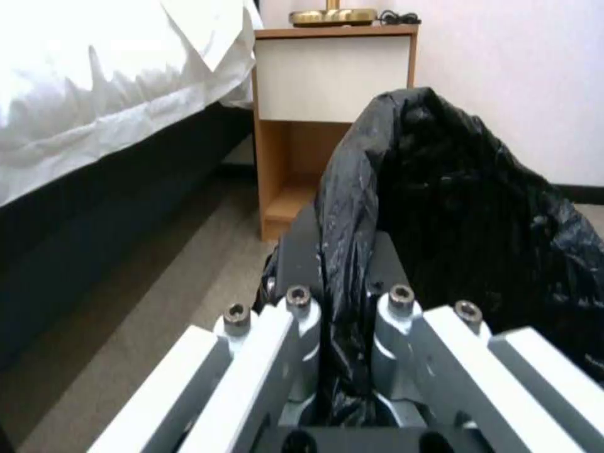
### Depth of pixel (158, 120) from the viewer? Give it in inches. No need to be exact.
20 inches

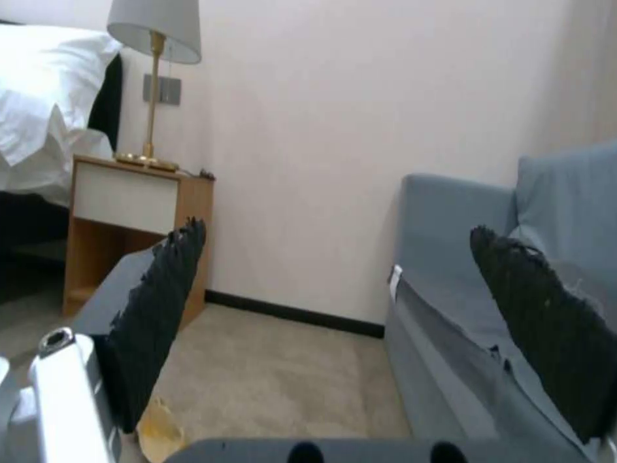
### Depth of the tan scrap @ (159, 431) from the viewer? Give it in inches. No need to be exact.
27 inches

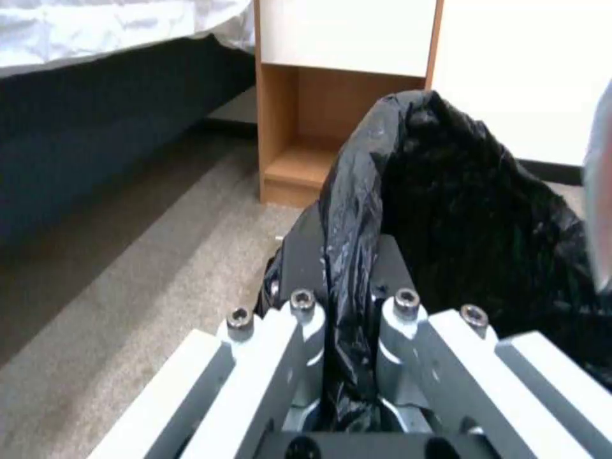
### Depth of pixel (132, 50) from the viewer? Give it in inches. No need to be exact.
19 inches

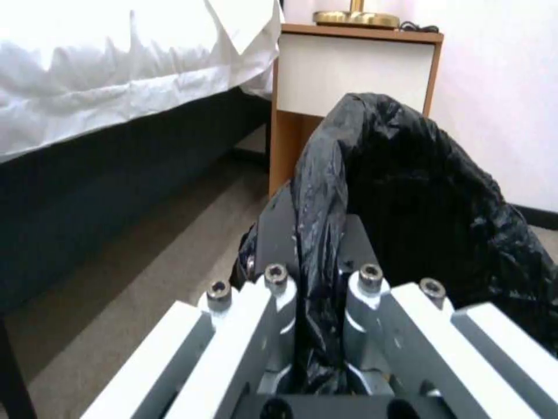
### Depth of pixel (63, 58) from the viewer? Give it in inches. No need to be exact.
11 inches

